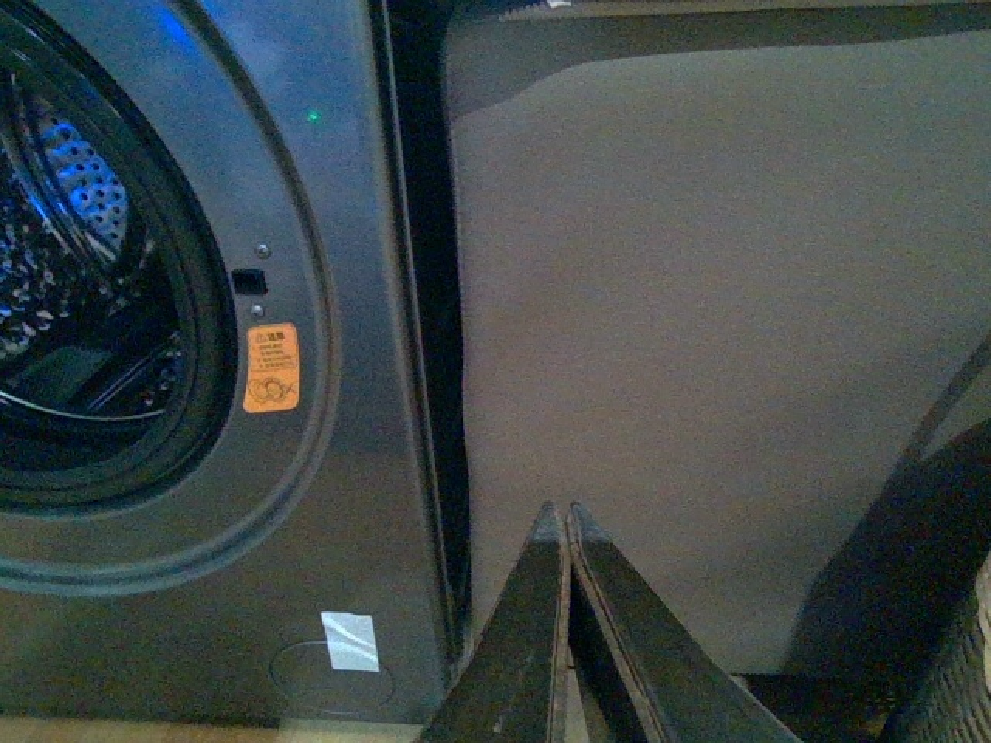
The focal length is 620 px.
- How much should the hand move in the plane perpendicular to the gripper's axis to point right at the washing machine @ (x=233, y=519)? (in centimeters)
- left: 18.8 centimetres / down: 22.2 centimetres
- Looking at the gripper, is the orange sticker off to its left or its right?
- left
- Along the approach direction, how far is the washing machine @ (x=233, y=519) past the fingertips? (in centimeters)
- 23.7 centimetres
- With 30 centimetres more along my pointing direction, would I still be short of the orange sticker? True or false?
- false
